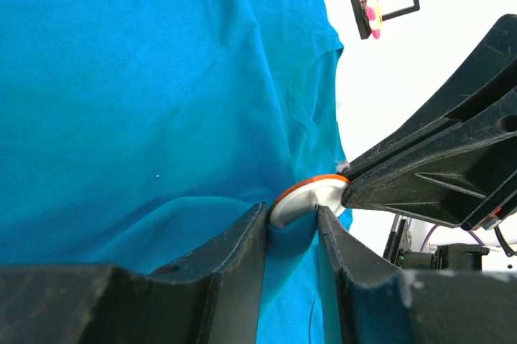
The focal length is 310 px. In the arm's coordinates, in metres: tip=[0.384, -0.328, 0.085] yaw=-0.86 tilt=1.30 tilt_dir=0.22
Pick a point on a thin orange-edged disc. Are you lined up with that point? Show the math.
Thin orange-edged disc: at (318, 191)
Going straight down, the gripper lands at: (292, 211)
Error right in the picture ≈ -0.003 m
Error up in the picture ≈ 0.009 m
Picture right, in the arm's axes = (cos(yaw), sin(yaw)) = (cos(-0.86), sin(-0.86)) = (0.652, -0.758)
Picture up, in the arm's axes = (-sin(yaw), cos(yaw)) = (0.758, 0.652)
Move = error right · picture right + error up · picture up = -0.003 · (0.652, -0.758) + 0.009 · (0.758, 0.652) = (0.005, 0.008) m
Target = tip + move = (0.384, -0.328) + (0.005, 0.008) = (0.389, -0.320) m
Length of the move = √(0.005² + 0.008²) = 0.009 m
Lined up (within 0.02 m)? 0.009 < 0.02, so yes
